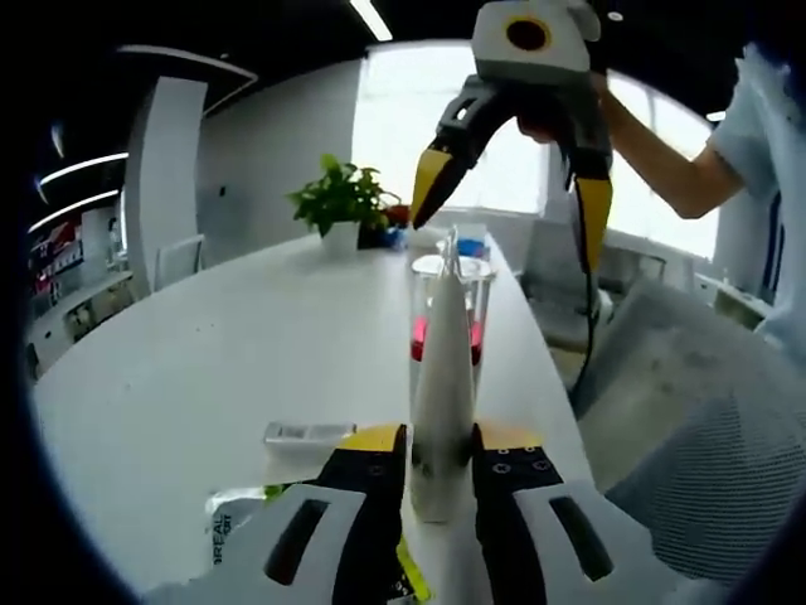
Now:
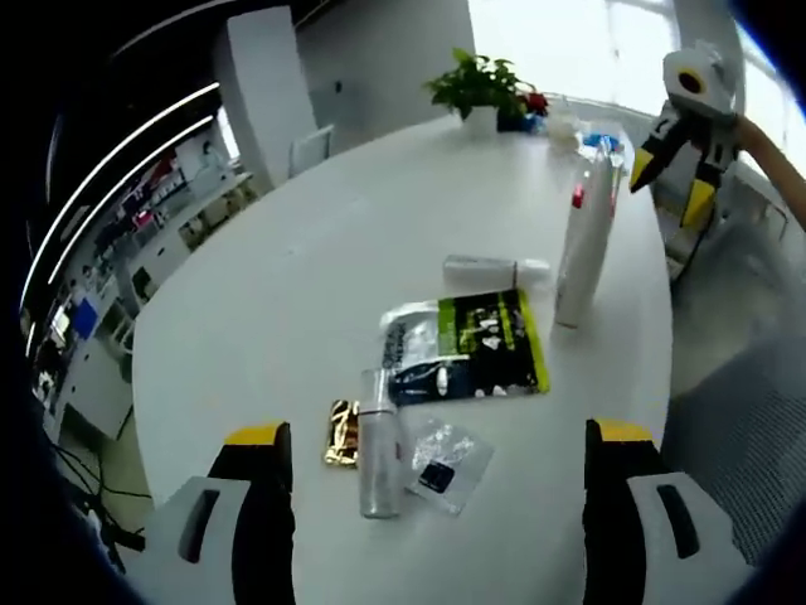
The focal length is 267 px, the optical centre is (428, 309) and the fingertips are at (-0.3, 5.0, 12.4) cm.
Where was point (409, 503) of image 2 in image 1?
out of view
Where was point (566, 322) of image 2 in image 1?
[433, 519]
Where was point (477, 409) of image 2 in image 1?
out of view
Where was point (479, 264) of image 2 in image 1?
[305, 437]
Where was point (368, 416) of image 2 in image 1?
out of view
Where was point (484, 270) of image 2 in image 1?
[311, 446]
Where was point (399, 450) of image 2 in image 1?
out of view
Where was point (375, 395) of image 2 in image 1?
out of view
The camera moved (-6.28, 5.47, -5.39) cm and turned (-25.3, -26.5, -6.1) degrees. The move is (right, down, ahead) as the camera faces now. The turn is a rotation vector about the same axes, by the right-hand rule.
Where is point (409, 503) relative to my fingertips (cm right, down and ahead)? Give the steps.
Match in image 1: out of view, so can't triangulate
Estimated depth ≈ 16.4 cm
Right of the camera ≈ -1.4 cm
Down from the camera ≈ 14.7 cm
From the fingertips = (right, down, depth) - fingertips = (-1.4, 14.7, 16.4) - (-0.3, 5.0, 12.4) = (-1.1, 9.7, 4.0) cm
If I closed now, would that point be between the fingertips? no
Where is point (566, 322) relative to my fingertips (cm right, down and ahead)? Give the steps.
Match in image 1: (433, 519)
Lens distortion: too large to triangulate
Estimated depth ≈ 20.6 cm
Right of the camera ≈ 11.7 cm
Down from the camera ≈ 1.0 cm
From the fingertips = (right, down, depth) - fingertips = (11.7, 1.0, 20.6) - (-0.3, 5.0, 12.4) = (12.0, -4.0, 8.2) cm
If I closed now, would that point be between the fingertips? no
